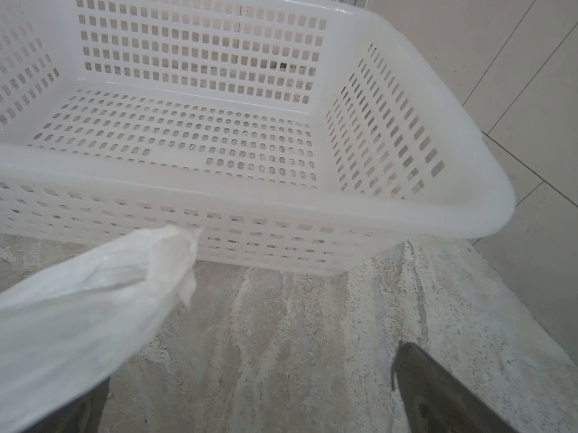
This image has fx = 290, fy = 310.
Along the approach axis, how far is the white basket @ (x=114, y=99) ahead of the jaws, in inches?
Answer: Roughly 10.3 inches
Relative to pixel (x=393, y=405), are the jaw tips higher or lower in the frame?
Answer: Higher
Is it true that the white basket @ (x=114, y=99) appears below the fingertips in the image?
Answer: No
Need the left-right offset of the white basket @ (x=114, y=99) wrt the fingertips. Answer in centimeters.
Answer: Left: 15.8 centimeters
